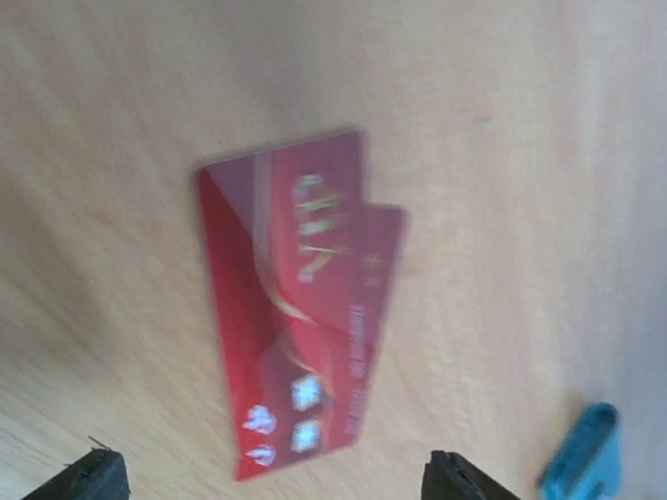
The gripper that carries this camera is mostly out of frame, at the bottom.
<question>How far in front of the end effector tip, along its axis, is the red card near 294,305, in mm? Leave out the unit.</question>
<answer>56</answer>
